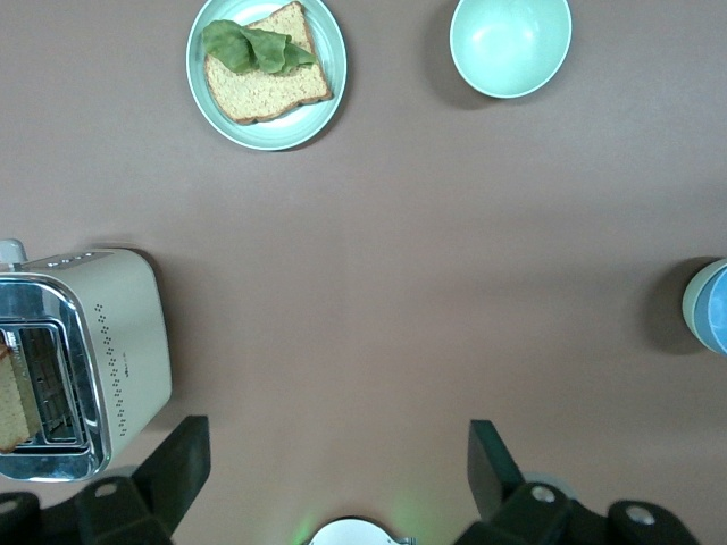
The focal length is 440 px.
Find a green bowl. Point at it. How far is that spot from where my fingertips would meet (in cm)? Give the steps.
Where the fingertips would meet: pixel (339, 443), depth: about 16.4 cm
Green bowl: pixel (508, 44), depth: about 53.3 cm
Forward = object depth - fingertip depth = 53.3 - 16.4 = 36.9 cm
Right of the fingertips: about 18.3 cm
Down from the fingertips: about -34.6 cm
Straight-line distance = sqrt(forward^2 + right^2 + down^2) = sqrt(36.9^2 + 18.3^2 + (-34.6)^2) = 53.8 cm
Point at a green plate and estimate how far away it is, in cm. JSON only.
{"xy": [284, 133], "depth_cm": 57.1}
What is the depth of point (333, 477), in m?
0.699
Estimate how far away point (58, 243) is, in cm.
62.5
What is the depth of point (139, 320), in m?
0.564
